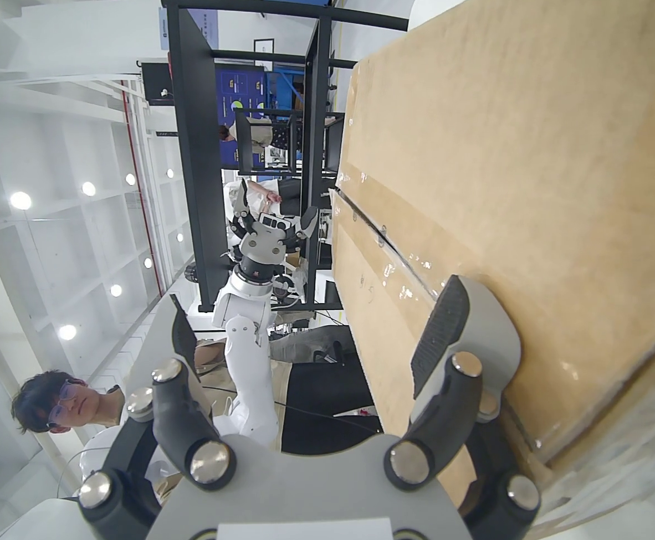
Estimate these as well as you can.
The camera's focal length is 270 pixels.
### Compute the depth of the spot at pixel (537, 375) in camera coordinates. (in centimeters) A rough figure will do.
7 cm

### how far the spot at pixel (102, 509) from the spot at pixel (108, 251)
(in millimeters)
5288 mm

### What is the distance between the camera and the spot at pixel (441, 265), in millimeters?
118 mm

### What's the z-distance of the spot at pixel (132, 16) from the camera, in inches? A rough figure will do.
96 in

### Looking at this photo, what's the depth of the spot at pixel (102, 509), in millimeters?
52 mm

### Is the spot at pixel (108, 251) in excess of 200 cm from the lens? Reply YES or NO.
YES

